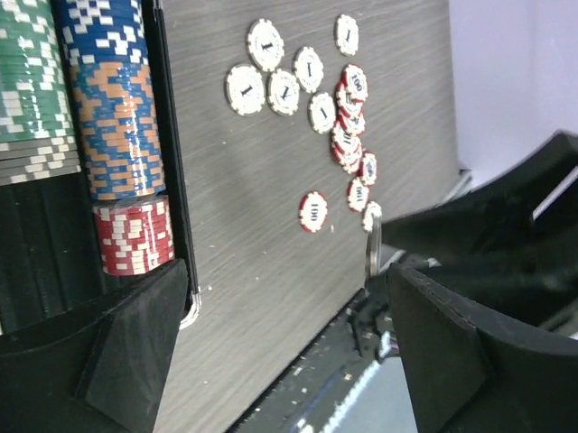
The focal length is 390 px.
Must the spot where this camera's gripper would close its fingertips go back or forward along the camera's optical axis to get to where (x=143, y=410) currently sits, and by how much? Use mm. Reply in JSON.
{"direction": "back", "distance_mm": 46}

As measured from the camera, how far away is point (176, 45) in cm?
26.0

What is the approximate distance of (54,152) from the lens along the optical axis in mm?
173

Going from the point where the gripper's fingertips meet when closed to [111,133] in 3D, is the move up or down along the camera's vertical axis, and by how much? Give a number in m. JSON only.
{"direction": "up", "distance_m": 0.060}

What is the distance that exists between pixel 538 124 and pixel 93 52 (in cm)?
61.4

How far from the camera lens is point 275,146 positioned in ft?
1.11

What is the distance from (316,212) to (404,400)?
39.4 centimetres

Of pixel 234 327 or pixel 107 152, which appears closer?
pixel 107 152

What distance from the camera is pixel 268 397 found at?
373 millimetres

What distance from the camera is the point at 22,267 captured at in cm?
19.5

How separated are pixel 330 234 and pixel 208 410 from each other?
202mm

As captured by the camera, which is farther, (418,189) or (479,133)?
(479,133)

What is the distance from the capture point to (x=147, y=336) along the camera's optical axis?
10.6 centimetres

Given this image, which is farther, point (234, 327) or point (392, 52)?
point (392, 52)

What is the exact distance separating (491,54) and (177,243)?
0.55 meters

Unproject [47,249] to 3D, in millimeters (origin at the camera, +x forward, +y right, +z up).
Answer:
(207, -129, -18)

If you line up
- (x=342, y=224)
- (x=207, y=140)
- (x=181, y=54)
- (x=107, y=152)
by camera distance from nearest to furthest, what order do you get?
(x=107, y=152) < (x=181, y=54) < (x=207, y=140) < (x=342, y=224)

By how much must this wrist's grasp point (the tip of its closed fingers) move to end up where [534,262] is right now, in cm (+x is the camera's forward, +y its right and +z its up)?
(2.3, 11.2, -0.2)

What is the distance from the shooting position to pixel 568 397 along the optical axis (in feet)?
0.18

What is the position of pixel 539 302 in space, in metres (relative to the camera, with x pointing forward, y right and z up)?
(0.181, 0.118, -0.041)

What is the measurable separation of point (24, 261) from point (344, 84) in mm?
313

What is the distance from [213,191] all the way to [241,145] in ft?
0.15

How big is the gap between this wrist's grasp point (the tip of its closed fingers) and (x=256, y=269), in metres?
0.19

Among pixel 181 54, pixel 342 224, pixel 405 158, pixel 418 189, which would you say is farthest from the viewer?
pixel 418 189

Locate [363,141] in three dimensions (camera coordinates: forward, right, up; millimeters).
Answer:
(438, 84, 85)

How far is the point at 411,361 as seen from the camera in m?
0.11

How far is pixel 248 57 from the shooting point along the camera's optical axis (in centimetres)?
30.5
